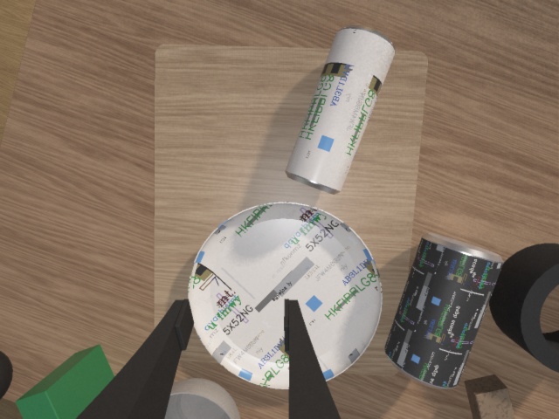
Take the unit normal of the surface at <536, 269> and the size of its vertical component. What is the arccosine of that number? 90 degrees
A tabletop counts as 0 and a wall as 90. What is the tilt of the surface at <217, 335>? 24 degrees
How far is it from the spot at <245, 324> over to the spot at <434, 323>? 7.0 inches
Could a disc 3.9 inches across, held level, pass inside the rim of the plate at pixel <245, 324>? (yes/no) yes
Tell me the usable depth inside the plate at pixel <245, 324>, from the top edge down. 0.6 inches
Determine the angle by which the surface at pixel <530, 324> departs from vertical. 90 degrees
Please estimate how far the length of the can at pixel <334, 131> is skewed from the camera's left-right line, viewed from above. 70 degrees
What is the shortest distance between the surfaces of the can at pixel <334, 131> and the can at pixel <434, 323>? 3.4 inches
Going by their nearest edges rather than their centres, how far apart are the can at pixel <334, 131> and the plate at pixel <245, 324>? 0.7 inches
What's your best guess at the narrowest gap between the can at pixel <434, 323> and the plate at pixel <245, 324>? 0.5 inches
